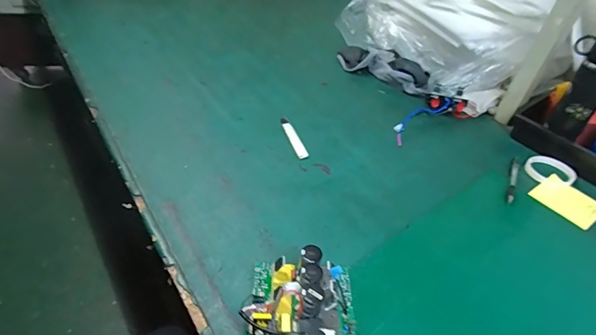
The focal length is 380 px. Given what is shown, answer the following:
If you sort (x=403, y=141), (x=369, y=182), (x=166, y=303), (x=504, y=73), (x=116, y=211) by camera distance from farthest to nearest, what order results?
(x=116, y=211) → (x=166, y=303) → (x=504, y=73) → (x=403, y=141) → (x=369, y=182)

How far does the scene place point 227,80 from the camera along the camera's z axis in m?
0.96

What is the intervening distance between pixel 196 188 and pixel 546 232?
24.37 inches

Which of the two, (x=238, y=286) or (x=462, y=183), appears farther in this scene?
(x=462, y=183)

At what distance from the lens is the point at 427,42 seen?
3.606 feet

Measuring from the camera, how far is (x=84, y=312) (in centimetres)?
120.9

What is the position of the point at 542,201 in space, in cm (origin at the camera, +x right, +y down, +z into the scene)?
(46.8, 6.6, 72.1)

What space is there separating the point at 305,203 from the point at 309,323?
22.8 centimetres

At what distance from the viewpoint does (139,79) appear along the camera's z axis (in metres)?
0.95

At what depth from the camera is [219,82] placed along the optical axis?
0.95 meters

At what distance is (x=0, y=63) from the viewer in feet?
7.11

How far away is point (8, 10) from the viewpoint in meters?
1.93

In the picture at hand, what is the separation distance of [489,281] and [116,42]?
1.06 meters

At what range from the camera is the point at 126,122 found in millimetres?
806

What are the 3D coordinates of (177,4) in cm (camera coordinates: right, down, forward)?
(-40.9, -55.6, 128.1)

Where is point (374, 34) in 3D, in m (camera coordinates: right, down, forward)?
(0.241, -0.422, 1.190)

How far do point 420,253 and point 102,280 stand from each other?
3.596 ft

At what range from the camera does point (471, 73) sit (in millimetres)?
938

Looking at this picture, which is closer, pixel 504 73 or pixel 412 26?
pixel 504 73

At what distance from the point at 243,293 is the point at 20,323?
107.2cm

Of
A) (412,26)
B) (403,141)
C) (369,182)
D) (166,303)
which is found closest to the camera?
(369,182)

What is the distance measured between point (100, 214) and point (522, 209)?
1.46 metres

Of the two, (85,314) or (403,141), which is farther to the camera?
(85,314)
